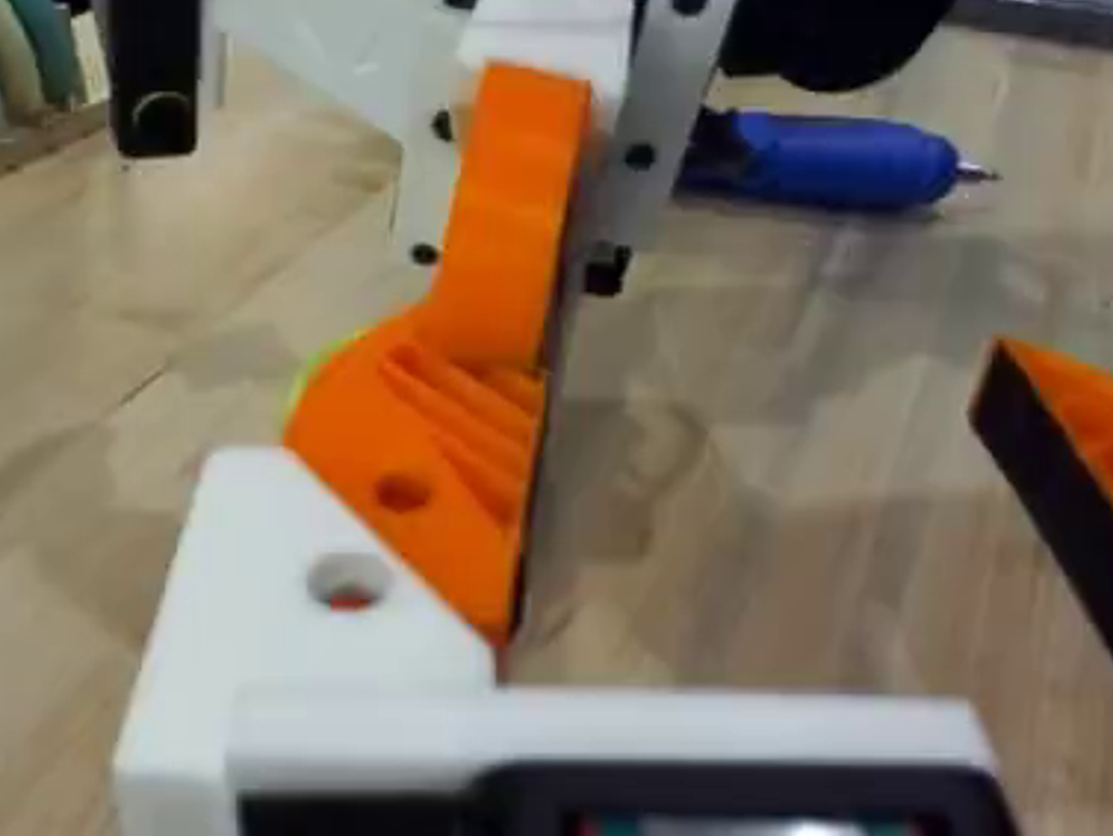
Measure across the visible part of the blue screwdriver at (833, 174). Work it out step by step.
Actual size ≈ 4.7 cm
Opposite edges: (831, 208), (839, 116)
Apparent size = √((839 - 831)² + (208 - 116)²) = 92 px
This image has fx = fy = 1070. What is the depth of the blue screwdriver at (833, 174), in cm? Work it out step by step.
Depth = focal length · actual size / apparent size = 1070 · 4.7 / 92 = 54.7 cm
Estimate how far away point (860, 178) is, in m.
0.545
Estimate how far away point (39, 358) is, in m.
0.457
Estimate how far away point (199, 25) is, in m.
0.324
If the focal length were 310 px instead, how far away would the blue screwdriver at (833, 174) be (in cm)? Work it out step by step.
Depth = focal length · actual size / apparent size = 310 · 4.7 / 92 = 15.8 cm
